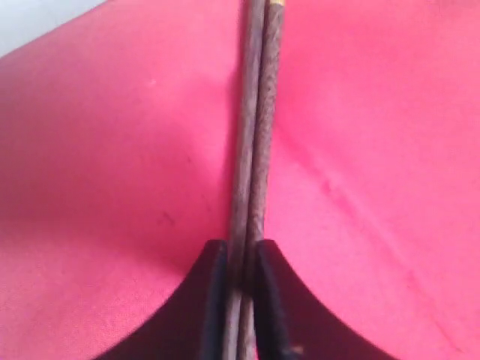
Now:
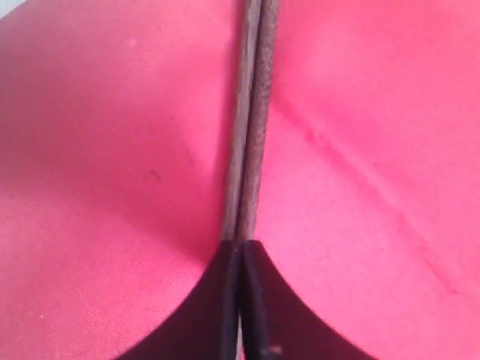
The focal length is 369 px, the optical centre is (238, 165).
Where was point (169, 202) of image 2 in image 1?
[180, 248]
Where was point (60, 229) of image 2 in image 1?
[58, 274]
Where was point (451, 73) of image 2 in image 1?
[451, 138]
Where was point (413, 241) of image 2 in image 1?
[421, 299]
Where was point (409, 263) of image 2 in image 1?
[418, 321]
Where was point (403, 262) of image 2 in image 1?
[412, 320]
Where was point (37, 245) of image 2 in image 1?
[29, 292]
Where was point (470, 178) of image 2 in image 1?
[470, 238]
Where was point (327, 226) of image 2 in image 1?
[340, 280]
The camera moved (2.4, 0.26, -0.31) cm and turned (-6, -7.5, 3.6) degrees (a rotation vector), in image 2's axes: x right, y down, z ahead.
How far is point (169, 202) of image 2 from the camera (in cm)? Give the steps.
Match in image 1: (180, 248)
Lens distortion: small
With the camera's turn undone = (180, 248) rotated by (6, 7.5, -3.6) degrees = (233, 209)
Disparity in x = 233 - 169 = 64 px
Pixels from centre = 233 - 238 = -5 px
Depth = (focal length × move right - pixels from centre × move ahead) / disparity = (369 × 2.4 - (-5) × (-0.31)) / 64 = (885.6 - 1.55) / 64 = 884.05 / 64 = 13.8 cm
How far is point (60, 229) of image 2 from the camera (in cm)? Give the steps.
Match in image 1: (58, 274)
Lens distortion: small
With the camera's turn undone = (58, 274) rotated by (6, 7.5, -3.6) degrees = (124, 237)
Disparity in x = 124 - 60 = 64 px
Pixels from centre = 124 - 238 = -114 px
Depth = (focal length × move right - pixels from centre × move ahead) / disparity = (369 × 2.4 - (-114) × (-0.31)) / 64 = (885.6 - 35.34) / 64 = 850.26 / 64 = 13.3 cm
